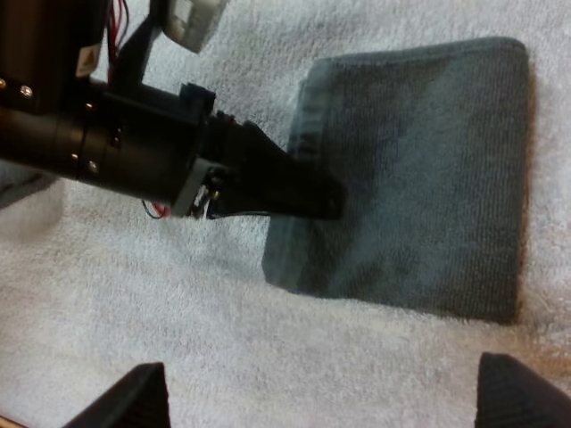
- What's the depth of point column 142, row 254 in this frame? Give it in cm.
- 42.5 cm.
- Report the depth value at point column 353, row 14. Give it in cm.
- 36.1 cm.
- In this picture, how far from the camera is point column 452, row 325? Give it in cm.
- 30.5 cm.
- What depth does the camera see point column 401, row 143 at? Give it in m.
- 0.329 m.
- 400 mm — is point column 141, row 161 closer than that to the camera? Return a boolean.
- True
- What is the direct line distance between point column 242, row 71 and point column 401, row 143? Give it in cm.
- 14.0 cm.
